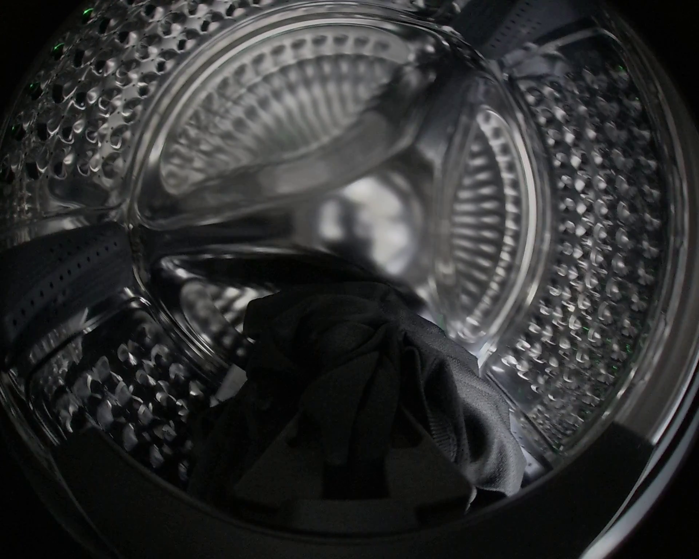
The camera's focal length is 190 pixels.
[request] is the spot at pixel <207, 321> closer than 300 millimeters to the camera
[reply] yes
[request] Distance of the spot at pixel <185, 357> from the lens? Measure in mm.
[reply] Roughly 167 millimeters from the viewpoint.
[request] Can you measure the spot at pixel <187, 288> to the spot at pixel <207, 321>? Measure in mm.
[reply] approx 43 millimeters
